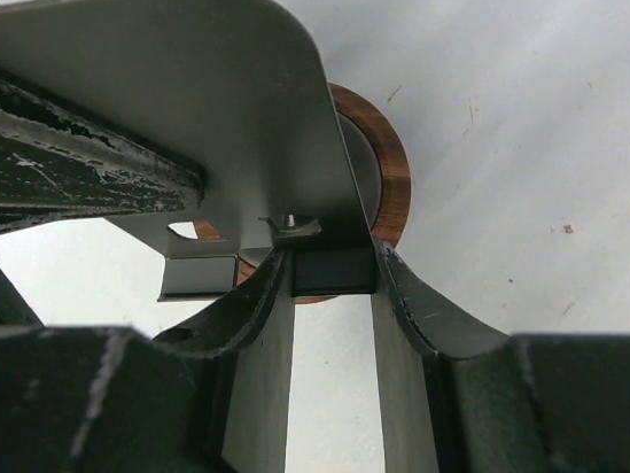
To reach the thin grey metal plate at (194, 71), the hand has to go left.
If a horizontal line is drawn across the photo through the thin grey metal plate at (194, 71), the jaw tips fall below it.
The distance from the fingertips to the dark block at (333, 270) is 1.3 cm.
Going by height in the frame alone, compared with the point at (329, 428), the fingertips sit higher.
